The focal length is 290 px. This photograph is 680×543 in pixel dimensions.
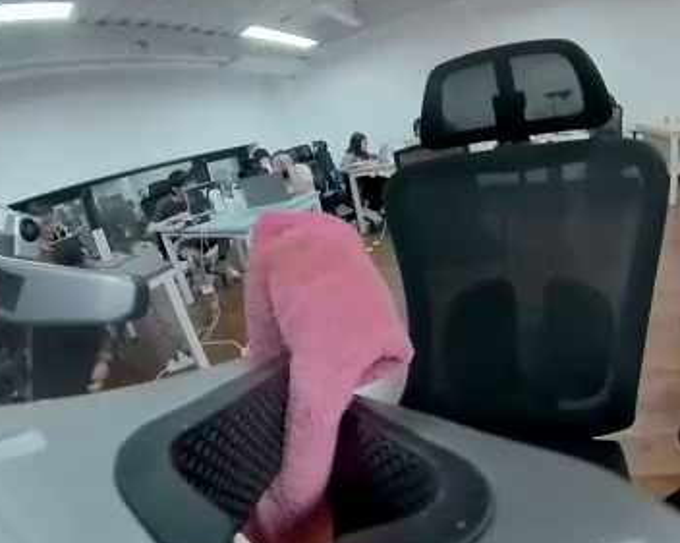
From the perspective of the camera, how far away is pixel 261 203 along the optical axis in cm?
206.4

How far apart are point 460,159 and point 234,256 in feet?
9.39

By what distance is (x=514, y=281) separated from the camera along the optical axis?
1.585 feet

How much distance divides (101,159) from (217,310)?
2.22m

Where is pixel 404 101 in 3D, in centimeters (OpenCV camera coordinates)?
(94.9, -232.8, 360.4)

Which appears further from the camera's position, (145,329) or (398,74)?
(398,74)

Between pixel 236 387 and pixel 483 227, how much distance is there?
1.699 ft

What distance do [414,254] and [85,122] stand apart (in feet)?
11.91

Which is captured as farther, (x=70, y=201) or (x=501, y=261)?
(x=70, y=201)

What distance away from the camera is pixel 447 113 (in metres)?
0.48

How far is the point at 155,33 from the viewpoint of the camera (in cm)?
218.7

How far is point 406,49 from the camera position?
10.669 feet

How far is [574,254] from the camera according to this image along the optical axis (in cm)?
42.9

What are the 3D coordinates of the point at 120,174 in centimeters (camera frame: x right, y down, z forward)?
(-255.1, -104.5, 272.6)

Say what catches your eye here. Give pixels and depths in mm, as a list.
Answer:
- cloth (321, 321): 102 mm

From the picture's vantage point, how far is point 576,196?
41.6 cm

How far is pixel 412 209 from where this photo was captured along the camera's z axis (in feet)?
1.81

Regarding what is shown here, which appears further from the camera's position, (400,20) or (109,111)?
(400,20)
